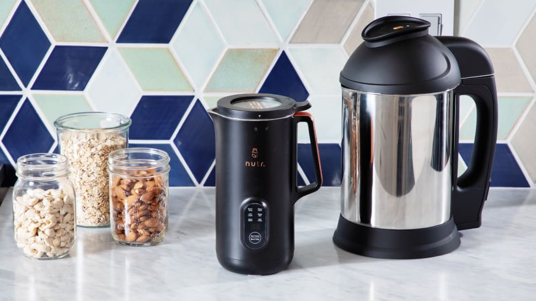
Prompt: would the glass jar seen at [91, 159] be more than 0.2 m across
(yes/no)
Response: no

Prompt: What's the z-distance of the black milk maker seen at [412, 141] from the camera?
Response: 1.33 m

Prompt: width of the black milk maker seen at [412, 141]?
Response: 0.21 m

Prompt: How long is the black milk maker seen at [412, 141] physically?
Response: 0.33 m

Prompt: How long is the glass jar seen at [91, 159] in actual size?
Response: 0.17 m

